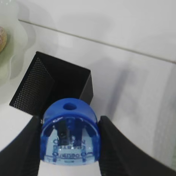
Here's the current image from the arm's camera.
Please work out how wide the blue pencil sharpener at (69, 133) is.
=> Maybe 31 mm.
